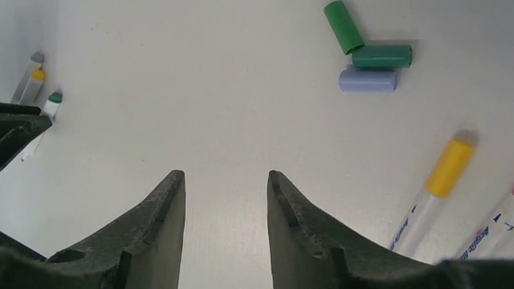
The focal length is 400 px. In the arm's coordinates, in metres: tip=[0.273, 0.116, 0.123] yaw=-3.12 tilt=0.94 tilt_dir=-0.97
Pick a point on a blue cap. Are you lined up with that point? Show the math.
Blue cap: at (374, 81)
Going straight down, the gripper lands at: (339, 137)
Gap right in the image ~ 0.022 m
Gap up in the image ~ 0.035 m
Image right, in the arm's axes = (cos(yaw), sin(yaw)) = (cos(-3.12), sin(-3.12)) = (-1.000, -0.022)
Image up, in the arm's axes = (-sin(yaw), cos(yaw)) = (0.022, -1.000)
Move = gap right * image right + gap up * image up = 0.022 * (-1.000, -0.022) + 0.035 * (0.022, -1.000) = (-0.021, -0.035) m
New position = tip + move = (0.273, 0.116) + (-0.021, -0.035) = (0.252, 0.081) m
Length of the move = sqrt((-0.021)**2 + (-0.035)**2) = 0.041 m
Lined up (within 0.02 m)? 0.041 >= 0.02, so no
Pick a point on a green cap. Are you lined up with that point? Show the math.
Green cap: at (337, 13)
Going straight down, the gripper lands at: (339, 137)
Gap right in the image ~ -0.002 m
Gap up in the image ~ 0.073 m
Image right, in the arm's axes = (cos(yaw), sin(yaw)) = (cos(-3.12), sin(-3.12)) = (-1.000, -0.022)
Image up, in the arm's axes = (-sin(yaw), cos(yaw)) = (0.022, -1.000)
Move = gap right * image right + gap up * image up = -0.002 * (-1.000, -0.022) + 0.073 * (0.022, -1.000) = (0.004, -0.073) m
New position = tip + move = (0.273, 0.116) + (0.004, -0.073) = (0.277, 0.043) m
Length of the move = sqrt(0.004**2 + (-0.073)**2) = 0.073 m
Lined up (within 0.02 m)? 0.073 >= 0.02, so no
